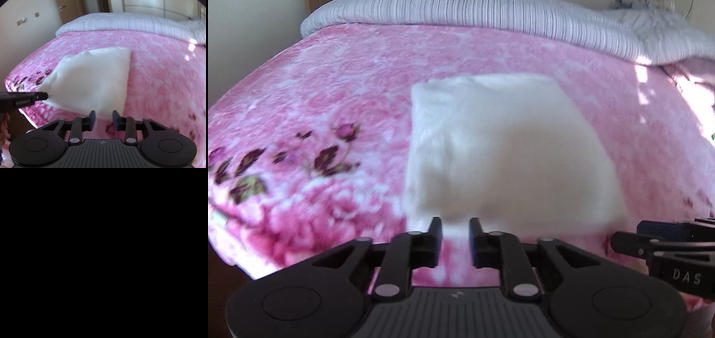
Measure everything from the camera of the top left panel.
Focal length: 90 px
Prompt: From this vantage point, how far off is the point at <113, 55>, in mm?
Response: 307 millimetres

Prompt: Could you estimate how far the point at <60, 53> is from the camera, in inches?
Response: 20.9 inches

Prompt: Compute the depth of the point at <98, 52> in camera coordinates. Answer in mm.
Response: 330 millimetres

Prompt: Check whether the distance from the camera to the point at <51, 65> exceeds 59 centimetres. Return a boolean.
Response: false

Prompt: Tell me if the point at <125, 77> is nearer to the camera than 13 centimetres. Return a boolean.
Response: false

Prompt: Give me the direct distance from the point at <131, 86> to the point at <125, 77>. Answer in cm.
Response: 3.2 centimetres

